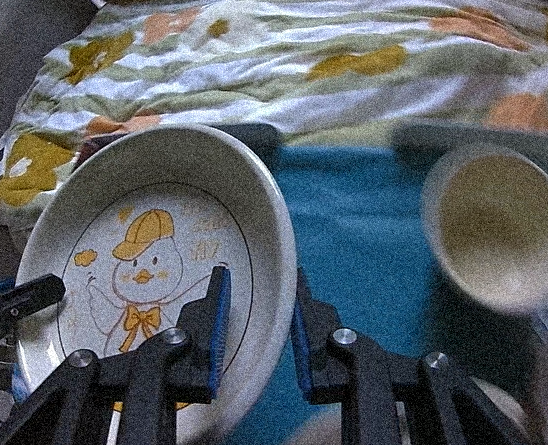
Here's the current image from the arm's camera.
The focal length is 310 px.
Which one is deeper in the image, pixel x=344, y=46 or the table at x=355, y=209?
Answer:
pixel x=344, y=46
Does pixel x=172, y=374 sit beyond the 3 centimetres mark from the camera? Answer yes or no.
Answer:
yes
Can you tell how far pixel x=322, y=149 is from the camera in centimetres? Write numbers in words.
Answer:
twenty-eight centimetres
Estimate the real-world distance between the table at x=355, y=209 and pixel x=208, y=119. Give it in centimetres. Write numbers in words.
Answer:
forty-eight centimetres
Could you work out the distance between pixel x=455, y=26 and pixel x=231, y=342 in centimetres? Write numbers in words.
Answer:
seventy-eight centimetres
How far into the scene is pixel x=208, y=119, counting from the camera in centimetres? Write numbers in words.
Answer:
sixty-two centimetres
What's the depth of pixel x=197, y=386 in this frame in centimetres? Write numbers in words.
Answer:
seven centimetres
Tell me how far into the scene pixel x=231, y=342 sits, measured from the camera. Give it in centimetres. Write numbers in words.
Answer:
eleven centimetres
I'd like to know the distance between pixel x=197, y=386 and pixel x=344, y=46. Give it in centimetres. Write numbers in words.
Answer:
sixty-nine centimetres
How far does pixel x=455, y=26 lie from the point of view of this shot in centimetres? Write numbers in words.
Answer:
fifty-two centimetres
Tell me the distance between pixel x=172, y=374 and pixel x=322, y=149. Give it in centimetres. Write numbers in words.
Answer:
twenty-five centimetres
